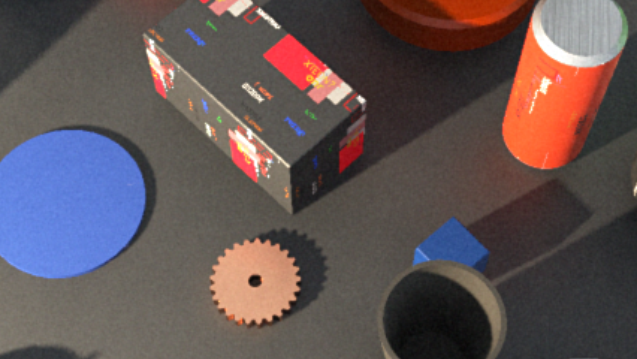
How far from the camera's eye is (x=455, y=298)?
674 millimetres

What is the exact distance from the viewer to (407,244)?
746 millimetres

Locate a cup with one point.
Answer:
[440, 329]

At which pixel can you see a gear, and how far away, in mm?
(259, 298), 722 mm

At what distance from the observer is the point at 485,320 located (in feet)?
2.17

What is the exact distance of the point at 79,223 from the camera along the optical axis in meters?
0.75

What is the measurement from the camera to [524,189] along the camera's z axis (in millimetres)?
761

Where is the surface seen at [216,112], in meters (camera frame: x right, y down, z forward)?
(-0.060, -0.039, 0.728)

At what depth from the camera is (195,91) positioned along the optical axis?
0.73 meters

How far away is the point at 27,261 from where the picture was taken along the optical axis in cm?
73.9

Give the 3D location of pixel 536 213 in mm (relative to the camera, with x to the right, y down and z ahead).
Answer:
(136, 21, 754)

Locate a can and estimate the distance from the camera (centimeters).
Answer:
(562, 74), 65.9 centimeters

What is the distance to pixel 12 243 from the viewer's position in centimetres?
74.4
